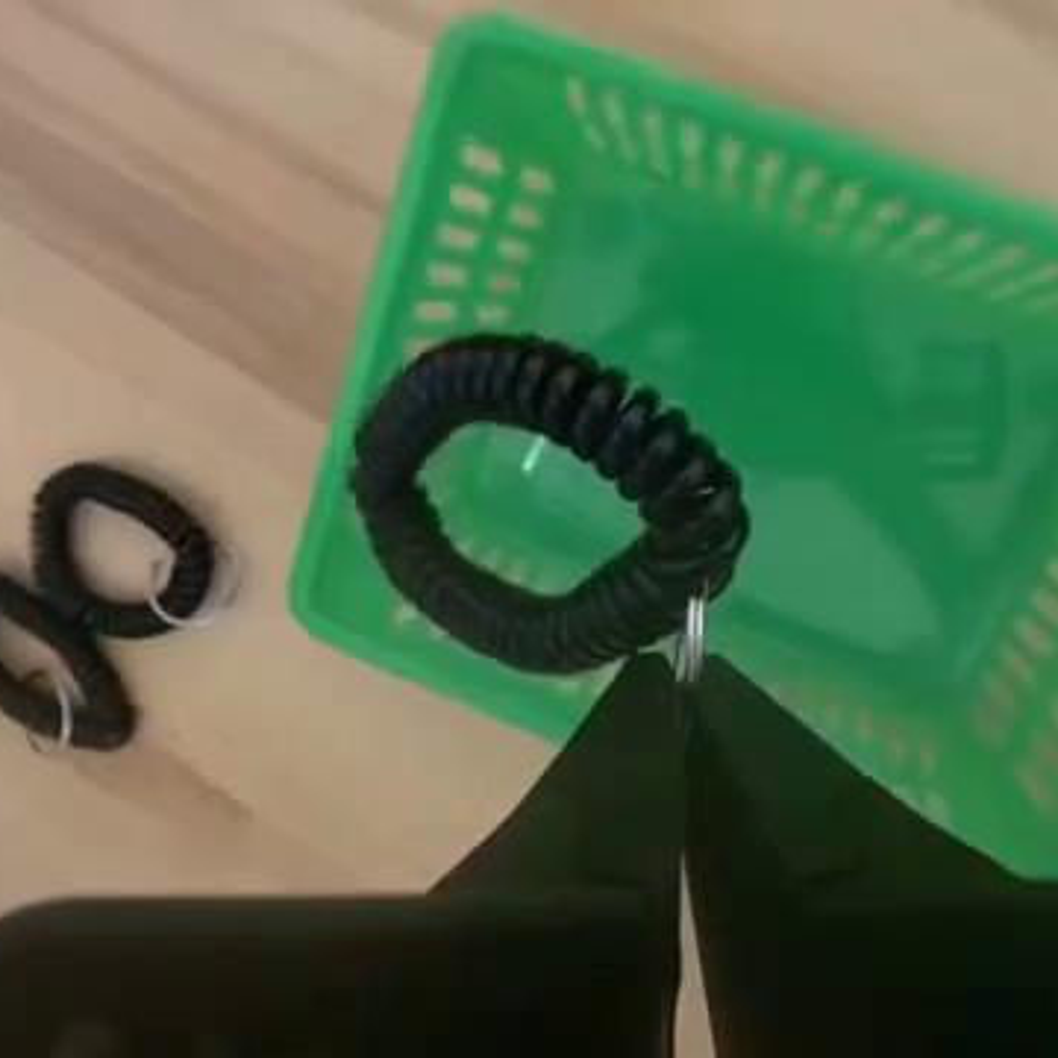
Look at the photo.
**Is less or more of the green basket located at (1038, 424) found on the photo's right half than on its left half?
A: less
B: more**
B

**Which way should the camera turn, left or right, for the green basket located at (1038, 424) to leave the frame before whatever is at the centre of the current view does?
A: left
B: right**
A

